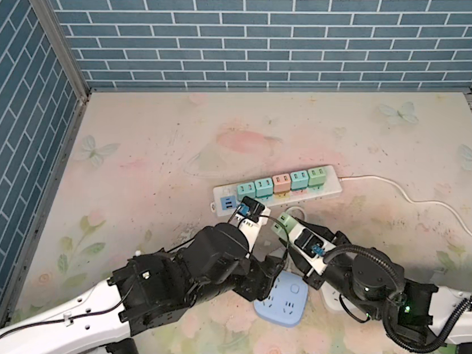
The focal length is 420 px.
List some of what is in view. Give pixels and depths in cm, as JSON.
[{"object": "green plug adapter", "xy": [316, 177], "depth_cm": 96.6}, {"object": "pink plug adapter", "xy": [281, 183], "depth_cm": 95.0}]
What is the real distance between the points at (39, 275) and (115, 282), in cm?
50.2
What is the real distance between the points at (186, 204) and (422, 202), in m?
0.569
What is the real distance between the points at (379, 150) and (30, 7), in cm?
94.6
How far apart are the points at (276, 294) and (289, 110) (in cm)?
53.7
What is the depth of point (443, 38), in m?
1.138
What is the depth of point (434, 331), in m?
0.578
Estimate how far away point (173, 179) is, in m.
1.044
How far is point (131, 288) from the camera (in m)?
0.509
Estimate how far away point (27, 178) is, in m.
0.989
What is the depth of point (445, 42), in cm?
114.4
